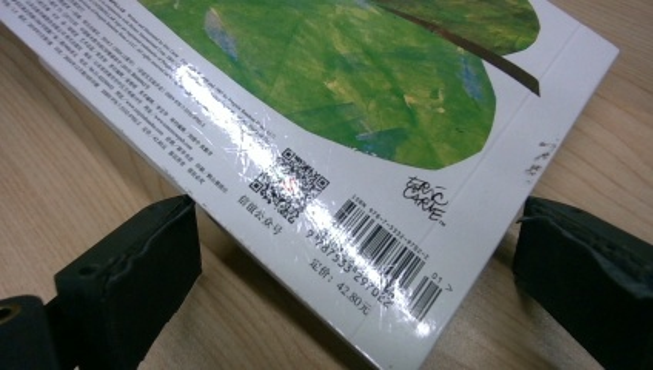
**Tell me the distance from the viewpoint to the book at (347, 76).**
around 10.5cm

**depth of the spot at pixel (30, 57)**
around 14.4cm

**Guess how far the spot at pixel (43, 279) is from the lens.**
around 10.0cm

**Camera-to-spot at pixel (99, 350) range?**
around 5.7cm

**Need the camera-distance difference: the spot at pixel (527, 121) minus the spot at pixel (159, 295).**
around 3.2cm

**What's the camera's distance to the spot at pixel (59, 167)?**
around 11.7cm

